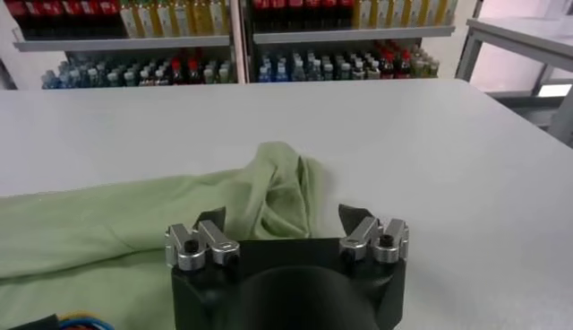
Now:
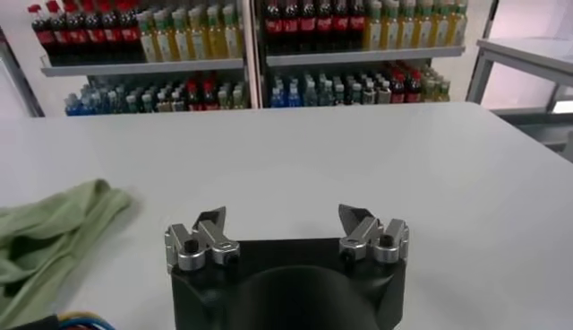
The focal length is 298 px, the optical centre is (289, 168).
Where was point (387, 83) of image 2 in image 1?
[376, 63]
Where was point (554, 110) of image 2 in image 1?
[539, 94]
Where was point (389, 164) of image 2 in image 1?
[373, 138]
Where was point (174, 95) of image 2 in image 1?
[157, 73]
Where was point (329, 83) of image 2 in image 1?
[318, 63]
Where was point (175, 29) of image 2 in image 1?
[158, 2]
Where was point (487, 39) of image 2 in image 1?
[477, 19]
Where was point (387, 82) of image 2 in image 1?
[376, 62]
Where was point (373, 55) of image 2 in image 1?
[363, 33]
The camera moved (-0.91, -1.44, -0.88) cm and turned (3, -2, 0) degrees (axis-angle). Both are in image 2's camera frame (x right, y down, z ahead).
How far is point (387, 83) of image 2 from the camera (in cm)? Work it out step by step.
Match in image 1: (376, 63)
Lens distortion: small
Without the rotation = (376, 63) rotated by (-3, 2, 0) degrees = (386, 79)
Parallax in y = 79 - 83 = -4 px, too small to triangulate
Estimated depth ≈ 139.8 cm
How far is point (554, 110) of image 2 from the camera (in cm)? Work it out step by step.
Match in image 1: (539, 94)
Lens distortion: small
Without the rotation = (539, 94) rotated by (-3, 2, 0) degrees = (554, 108)
Parallax in y = 108 - 110 = -2 px, too small to triangulate
Estimated depth ≈ 210.3 cm
